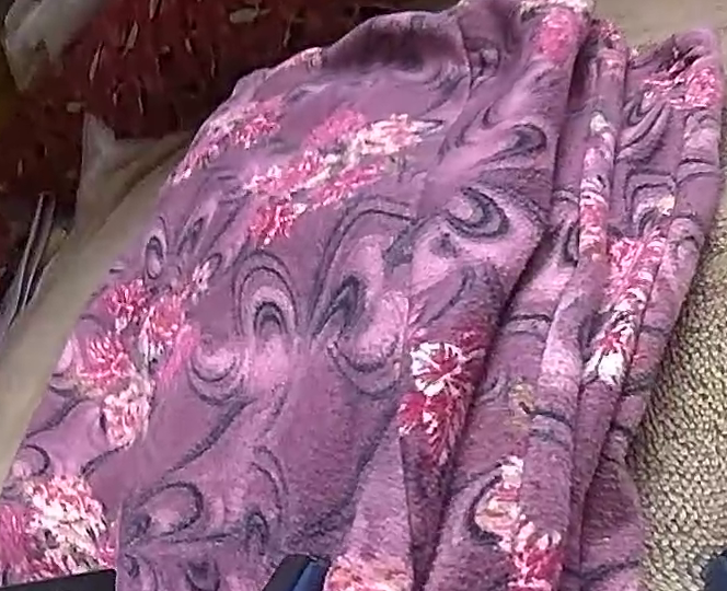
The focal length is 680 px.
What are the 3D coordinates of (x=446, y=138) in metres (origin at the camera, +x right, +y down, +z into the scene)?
(0.020, -0.041, 0.169)

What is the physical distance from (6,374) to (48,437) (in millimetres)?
394

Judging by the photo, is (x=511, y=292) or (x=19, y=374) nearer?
(x=511, y=292)

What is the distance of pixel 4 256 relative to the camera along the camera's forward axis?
89.6 centimetres

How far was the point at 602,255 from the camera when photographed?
13.3 centimetres

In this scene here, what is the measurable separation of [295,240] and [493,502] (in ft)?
0.32

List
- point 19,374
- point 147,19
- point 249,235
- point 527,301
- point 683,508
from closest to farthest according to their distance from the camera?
point 683,508 → point 527,301 → point 249,235 → point 19,374 → point 147,19

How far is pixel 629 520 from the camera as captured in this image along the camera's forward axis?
0.11 m

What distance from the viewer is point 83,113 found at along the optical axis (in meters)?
0.77

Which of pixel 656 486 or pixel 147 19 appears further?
pixel 147 19

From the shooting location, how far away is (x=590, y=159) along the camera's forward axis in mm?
149

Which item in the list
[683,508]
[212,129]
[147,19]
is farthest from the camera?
[147,19]

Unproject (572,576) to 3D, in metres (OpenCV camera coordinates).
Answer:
(0.033, 0.045, 0.098)

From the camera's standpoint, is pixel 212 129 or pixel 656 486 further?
pixel 212 129

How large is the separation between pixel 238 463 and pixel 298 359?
2.6cm

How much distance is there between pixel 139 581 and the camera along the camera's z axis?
0.14m

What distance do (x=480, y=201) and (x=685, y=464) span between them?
0.07 meters

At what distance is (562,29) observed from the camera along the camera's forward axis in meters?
0.17

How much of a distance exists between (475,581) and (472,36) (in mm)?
160

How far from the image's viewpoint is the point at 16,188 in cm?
91.1

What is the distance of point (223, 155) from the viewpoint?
25.5 centimetres

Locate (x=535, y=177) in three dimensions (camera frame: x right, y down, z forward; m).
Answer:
(0.037, -0.026, 0.143)
